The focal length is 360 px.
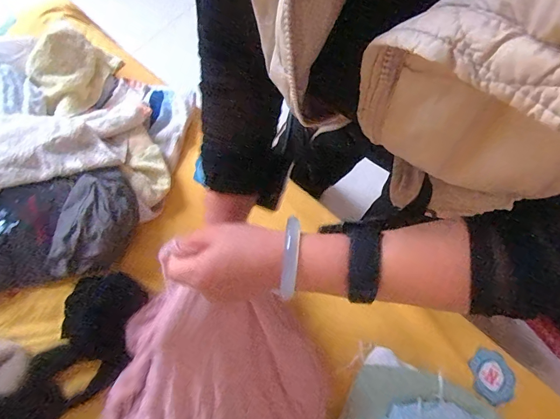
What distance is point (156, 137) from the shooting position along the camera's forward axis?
67.3cm

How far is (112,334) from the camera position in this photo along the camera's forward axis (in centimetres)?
59.6

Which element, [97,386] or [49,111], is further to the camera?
[49,111]

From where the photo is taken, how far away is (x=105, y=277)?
0.591 m

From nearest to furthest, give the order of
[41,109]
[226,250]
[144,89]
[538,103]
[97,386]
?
[538,103]
[226,250]
[97,386]
[41,109]
[144,89]

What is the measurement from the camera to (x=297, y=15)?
0.178 meters

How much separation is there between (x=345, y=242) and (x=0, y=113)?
64.5 cm

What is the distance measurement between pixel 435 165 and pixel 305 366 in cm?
38.3

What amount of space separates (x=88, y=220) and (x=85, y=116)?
20.7 centimetres

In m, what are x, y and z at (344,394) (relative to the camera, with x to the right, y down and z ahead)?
(0.103, 0.298, 0.589)

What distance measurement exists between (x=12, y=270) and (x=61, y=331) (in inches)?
4.97

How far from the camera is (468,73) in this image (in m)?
0.133

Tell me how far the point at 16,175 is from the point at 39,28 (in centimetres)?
36.9

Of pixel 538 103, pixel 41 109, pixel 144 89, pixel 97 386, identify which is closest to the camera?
pixel 538 103

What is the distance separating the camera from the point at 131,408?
21.50 inches

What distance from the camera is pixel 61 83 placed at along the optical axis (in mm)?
647

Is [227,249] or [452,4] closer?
[452,4]

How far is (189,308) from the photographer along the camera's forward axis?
1.259 ft

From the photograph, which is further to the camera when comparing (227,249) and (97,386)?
(97,386)

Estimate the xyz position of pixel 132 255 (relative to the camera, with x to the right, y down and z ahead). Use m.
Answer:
(-0.252, 0.078, 0.614)

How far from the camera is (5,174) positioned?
552mm

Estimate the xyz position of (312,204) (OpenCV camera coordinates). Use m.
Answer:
(0.059, -0.009, 0.662)

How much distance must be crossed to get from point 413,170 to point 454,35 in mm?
277
